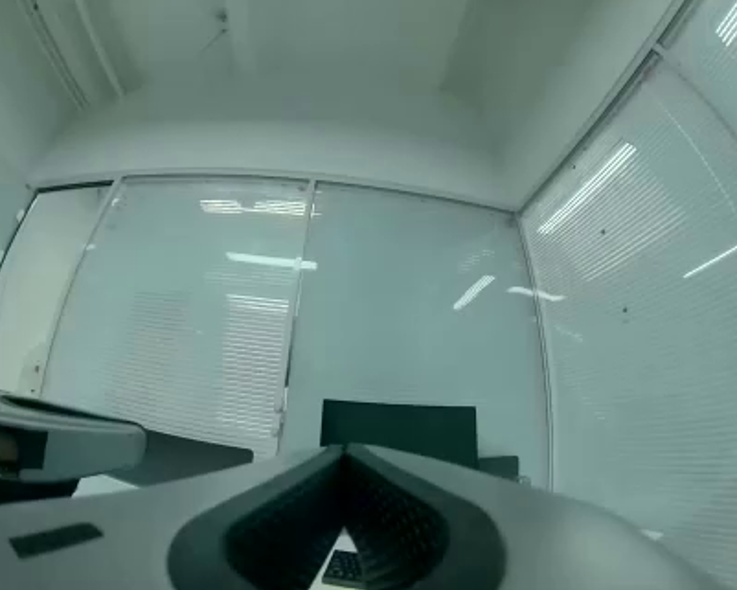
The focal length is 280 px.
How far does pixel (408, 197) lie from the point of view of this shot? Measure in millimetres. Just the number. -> 1589
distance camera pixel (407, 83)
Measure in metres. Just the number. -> 2.127
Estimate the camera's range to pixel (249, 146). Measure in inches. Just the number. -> 61.0
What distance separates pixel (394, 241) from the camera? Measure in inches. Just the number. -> 56.9
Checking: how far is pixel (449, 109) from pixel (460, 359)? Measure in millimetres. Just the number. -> 2022
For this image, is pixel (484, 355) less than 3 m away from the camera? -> yes
